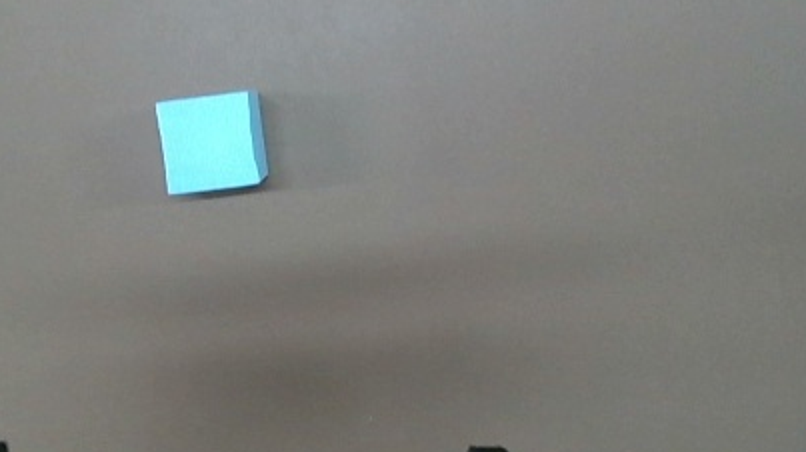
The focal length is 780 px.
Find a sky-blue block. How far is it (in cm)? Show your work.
Pixel: (209, 141)
Endpoints: (206, 97), (218, 192)
Apparent size = sqrt((218 - 206)^2 + (192 - 97)^2) = 96 px
Physical size: about 6.2 cm
Depth = focal length * physical size / apparent size = 780 * 6.2 / 96 = 50.4 cm
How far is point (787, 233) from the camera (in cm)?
53.1
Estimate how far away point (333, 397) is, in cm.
56.0
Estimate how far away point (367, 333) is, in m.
0.555
